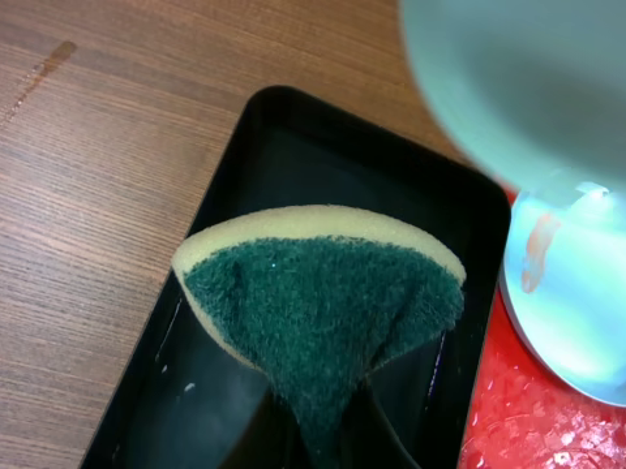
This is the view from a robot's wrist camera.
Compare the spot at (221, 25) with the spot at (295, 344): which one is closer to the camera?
It looks like the spot at (295, 344) is nearer.
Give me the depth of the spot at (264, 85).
Its depth is about 12.1 inches.
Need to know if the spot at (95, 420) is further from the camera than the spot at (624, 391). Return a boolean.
false
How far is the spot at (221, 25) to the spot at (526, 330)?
I get 12.3 inches.
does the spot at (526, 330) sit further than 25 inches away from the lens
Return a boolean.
false
